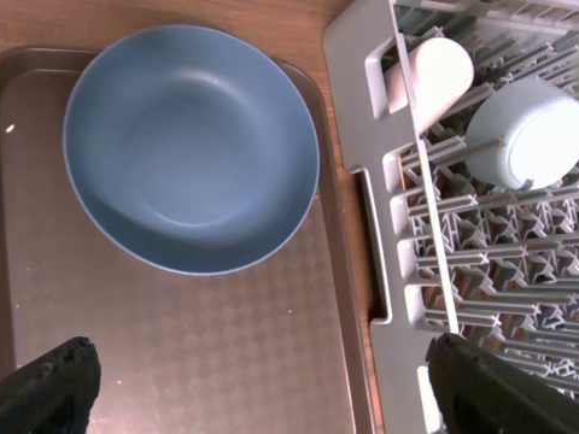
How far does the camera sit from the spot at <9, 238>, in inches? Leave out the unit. 10.9
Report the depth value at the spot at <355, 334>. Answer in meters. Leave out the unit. 0.382
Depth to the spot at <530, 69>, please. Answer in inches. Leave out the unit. 20.8
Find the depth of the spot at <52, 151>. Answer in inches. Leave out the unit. 11.7
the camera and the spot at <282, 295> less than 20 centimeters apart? no
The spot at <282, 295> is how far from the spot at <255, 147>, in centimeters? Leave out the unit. 14.1
